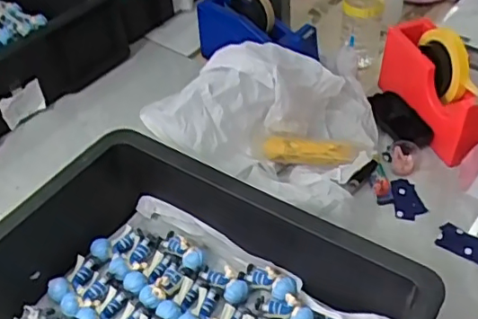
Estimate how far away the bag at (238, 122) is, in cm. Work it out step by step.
Edge pixels: (149, 104), (348, 198)
True size: about 27.6 cm
Size in pixels = sqrt((348 - 149)^2 + (198 - 104)^2) = 220 px
Focal length: about 560 px
Depth = focal length * true size / size in pixels = 560 * 27.6 / 220 = 70.3 cm
